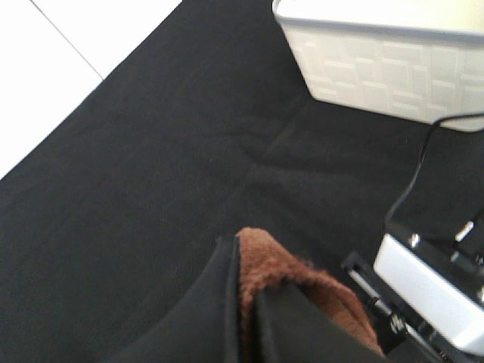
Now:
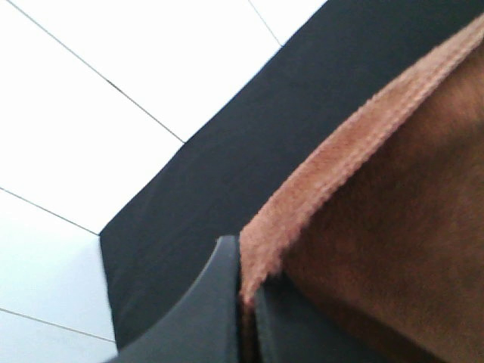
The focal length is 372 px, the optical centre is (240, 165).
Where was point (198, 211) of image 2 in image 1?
[9, 265]
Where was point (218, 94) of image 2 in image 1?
[30, 130]
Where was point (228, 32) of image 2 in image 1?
[36, 64]
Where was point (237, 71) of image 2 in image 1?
[51, 104]
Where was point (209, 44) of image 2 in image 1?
[13, 76]
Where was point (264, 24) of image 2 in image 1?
[78, 56]
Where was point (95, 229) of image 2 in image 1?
out of view
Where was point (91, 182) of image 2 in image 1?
out of view
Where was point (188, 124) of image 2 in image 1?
out of view
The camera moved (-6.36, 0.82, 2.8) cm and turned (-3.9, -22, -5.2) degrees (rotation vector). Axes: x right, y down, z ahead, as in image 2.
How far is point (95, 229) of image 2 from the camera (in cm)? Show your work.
In image 1: out of view, so can't triangulate
Depth: about 108.1 cm
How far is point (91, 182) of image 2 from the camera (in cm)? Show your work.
In image 1: out of view, so can't triangulate
Depth: about 101.1 cm
